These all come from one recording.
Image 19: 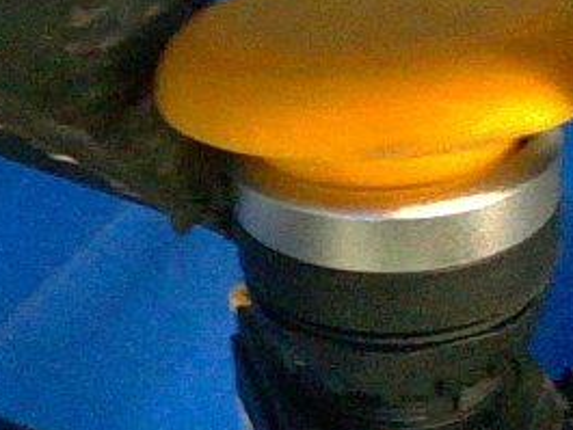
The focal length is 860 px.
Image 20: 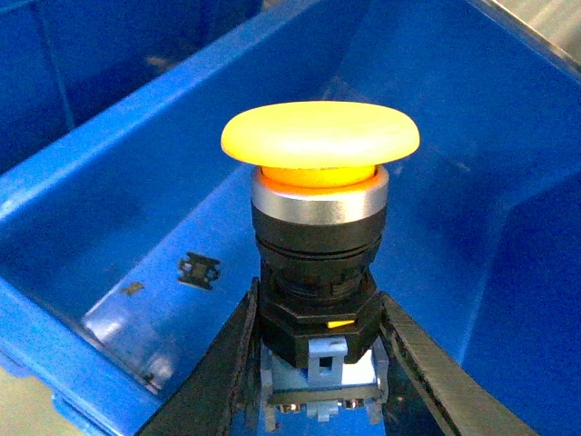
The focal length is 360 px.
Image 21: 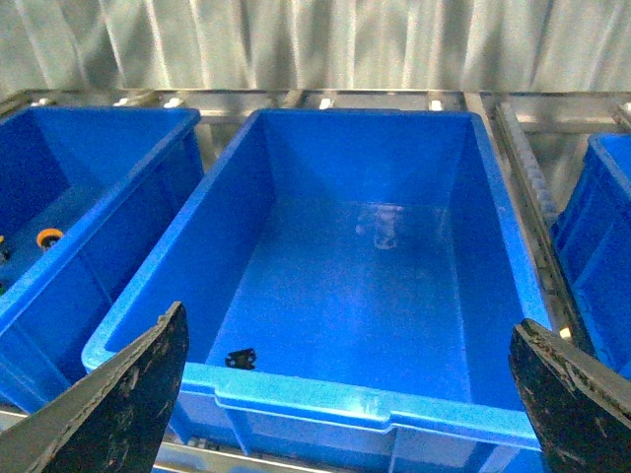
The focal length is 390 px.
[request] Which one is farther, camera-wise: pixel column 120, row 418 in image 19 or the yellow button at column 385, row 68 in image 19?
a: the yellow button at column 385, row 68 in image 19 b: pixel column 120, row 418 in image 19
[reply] b
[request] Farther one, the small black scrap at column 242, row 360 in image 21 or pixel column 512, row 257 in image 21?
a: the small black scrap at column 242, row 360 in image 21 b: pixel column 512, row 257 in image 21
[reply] a
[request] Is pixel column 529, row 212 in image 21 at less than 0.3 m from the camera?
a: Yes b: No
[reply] b
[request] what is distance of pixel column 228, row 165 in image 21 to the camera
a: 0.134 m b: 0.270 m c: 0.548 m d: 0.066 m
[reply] c
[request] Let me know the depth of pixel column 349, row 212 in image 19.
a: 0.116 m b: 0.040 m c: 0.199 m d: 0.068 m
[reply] d
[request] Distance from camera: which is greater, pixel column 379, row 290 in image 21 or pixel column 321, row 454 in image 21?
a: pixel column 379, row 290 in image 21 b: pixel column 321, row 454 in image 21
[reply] a
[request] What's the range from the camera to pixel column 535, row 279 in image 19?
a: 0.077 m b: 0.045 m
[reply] a
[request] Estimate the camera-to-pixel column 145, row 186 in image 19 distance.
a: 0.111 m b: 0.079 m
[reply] b
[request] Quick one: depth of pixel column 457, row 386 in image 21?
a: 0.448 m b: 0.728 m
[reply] a
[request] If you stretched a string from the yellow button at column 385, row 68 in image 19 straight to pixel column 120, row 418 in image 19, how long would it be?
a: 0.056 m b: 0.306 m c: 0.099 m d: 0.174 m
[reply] b
